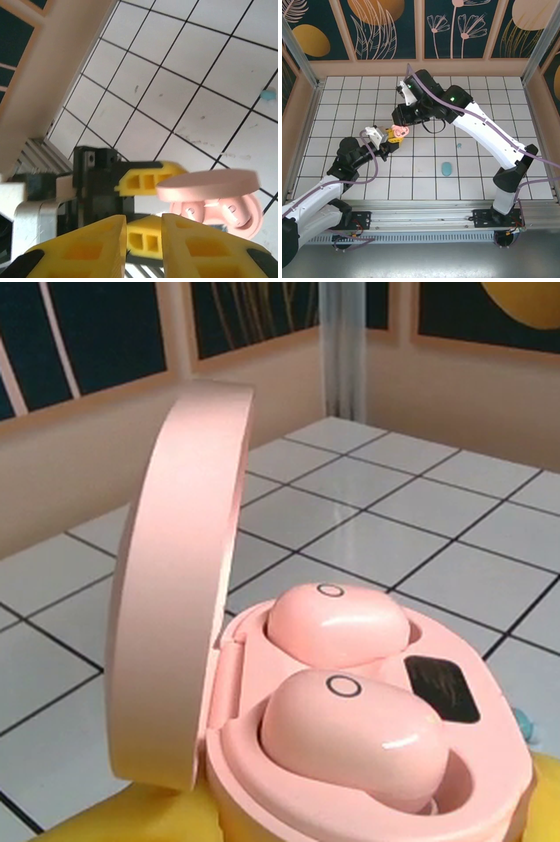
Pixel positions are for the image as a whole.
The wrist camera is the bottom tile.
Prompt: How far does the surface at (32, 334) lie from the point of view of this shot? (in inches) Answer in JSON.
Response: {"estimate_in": 23.7}

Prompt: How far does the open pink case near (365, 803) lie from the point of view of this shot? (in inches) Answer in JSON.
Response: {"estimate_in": 2.8}

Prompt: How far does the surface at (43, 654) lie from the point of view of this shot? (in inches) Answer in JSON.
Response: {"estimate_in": 19.9}

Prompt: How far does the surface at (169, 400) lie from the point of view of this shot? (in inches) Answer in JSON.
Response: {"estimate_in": 28.8}

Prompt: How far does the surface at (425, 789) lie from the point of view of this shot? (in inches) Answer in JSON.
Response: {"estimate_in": 2.9}

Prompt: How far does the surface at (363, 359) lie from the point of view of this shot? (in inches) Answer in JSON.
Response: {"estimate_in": 35.4}

